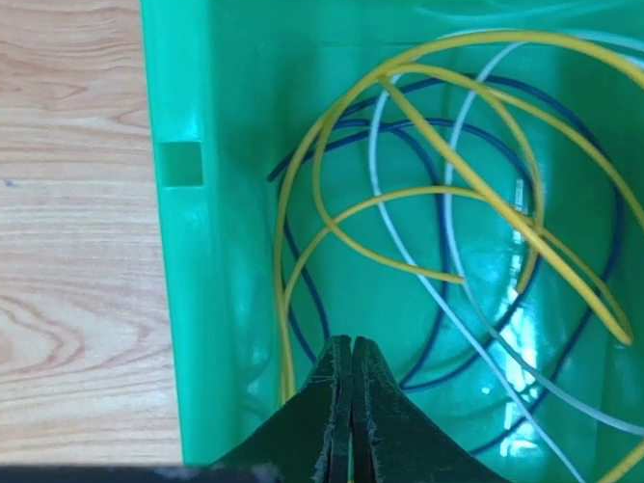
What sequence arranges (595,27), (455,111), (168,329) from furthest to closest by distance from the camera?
(168,329) > (455,111) > (595,27)

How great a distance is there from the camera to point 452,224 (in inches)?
6.95

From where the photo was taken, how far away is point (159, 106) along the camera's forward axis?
9.8 centimetres

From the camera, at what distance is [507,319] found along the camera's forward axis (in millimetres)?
181

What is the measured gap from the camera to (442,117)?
0.168 metres

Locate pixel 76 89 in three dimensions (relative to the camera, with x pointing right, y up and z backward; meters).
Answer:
(-0.066, 0.041, -0.176)

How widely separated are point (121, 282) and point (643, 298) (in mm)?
148

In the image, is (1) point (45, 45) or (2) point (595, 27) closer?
(2) point (595, 27)

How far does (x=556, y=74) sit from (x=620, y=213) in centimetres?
4.2

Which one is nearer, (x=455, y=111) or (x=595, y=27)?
(x=595, y=27)

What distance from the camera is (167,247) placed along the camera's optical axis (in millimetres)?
103

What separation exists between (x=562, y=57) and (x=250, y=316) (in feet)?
0.344

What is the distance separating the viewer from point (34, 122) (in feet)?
0.584

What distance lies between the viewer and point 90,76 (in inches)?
6.91

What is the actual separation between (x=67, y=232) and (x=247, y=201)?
0.264ft

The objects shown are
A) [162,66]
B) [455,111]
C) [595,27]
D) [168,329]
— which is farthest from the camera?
[168,329]

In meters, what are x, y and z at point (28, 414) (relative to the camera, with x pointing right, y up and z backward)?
(-0.091, -0.054, -0.195)

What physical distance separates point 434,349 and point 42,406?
0.121 meters

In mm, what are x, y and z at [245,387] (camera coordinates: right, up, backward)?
(-16, -30, -128)

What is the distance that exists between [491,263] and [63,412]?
0.452ft

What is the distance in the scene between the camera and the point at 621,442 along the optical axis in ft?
0.576

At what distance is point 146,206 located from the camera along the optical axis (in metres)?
0.182
